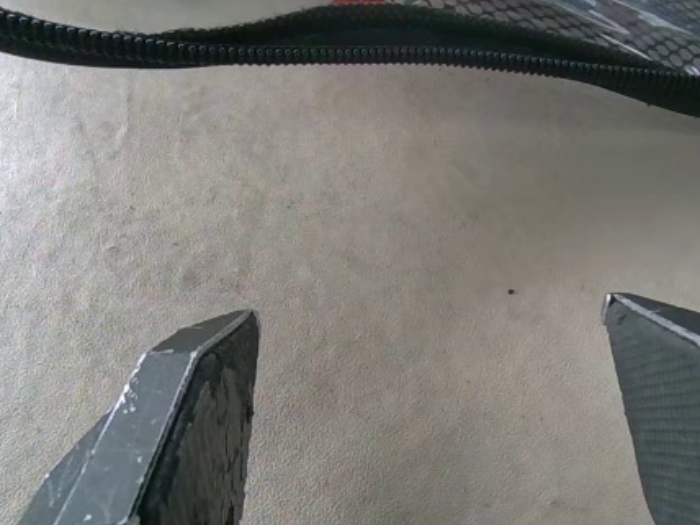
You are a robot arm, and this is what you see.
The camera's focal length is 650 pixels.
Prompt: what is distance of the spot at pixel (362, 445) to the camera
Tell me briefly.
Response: Somewhere near 121 millimetres.

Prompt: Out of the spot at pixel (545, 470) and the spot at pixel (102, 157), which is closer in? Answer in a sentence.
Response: Pretty sure it's the spot at pixel (545, 470).

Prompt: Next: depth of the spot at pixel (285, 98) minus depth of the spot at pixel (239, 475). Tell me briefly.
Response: About 72 millimetres further away.

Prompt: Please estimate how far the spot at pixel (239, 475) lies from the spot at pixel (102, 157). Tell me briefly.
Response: roughly 89 millimetres

